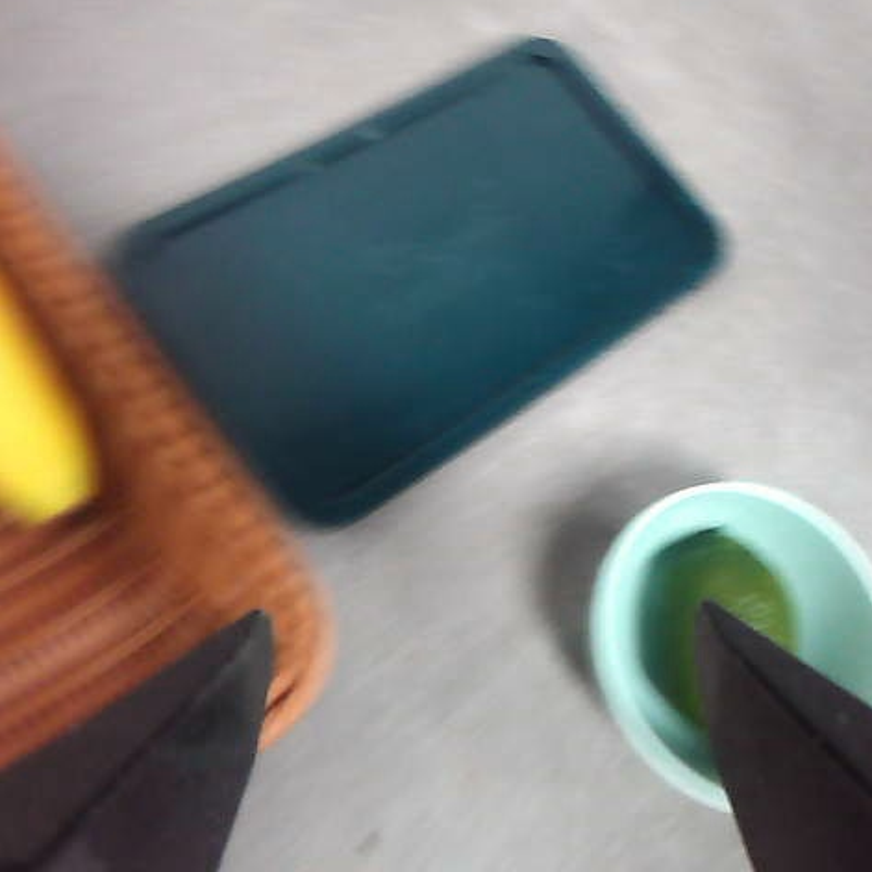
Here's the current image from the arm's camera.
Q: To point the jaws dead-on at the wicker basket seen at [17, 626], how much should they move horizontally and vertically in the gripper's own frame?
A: 17.3 centimeters left and 10.6 centimeters down
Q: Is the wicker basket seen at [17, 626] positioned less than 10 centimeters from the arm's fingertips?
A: No
